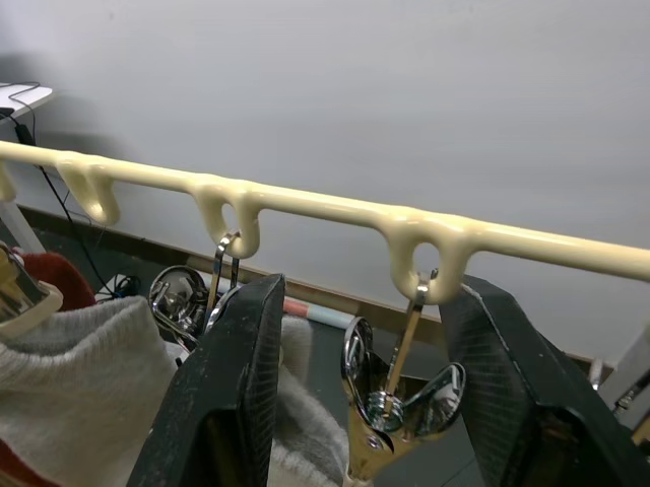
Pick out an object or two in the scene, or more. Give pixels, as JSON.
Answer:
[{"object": "bare metal clip", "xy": [391, 401]}]

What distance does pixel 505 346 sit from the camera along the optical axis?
2.65 inches

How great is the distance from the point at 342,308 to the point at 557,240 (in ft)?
3.222

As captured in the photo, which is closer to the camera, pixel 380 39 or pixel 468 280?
pixel 468 280

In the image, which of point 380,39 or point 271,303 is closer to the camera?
point 271,303

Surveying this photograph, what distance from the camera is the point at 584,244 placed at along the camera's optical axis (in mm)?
81

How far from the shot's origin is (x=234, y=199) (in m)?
0.104

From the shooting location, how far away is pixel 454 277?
87mm

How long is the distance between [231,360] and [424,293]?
0.047m

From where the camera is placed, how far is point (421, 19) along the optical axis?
0.634m

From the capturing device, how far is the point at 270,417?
0.264ft

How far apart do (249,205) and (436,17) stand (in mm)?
659

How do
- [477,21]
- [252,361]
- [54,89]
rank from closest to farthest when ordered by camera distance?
[252,361] → [477,21] → [54,89]

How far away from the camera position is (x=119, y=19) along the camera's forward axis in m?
0.801

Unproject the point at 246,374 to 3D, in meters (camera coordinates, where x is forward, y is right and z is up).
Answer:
(0.064, -0.013, -0.022)

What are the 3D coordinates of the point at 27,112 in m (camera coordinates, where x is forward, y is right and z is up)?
(0.838, -0.643, 0.280)

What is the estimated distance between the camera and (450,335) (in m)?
0.086
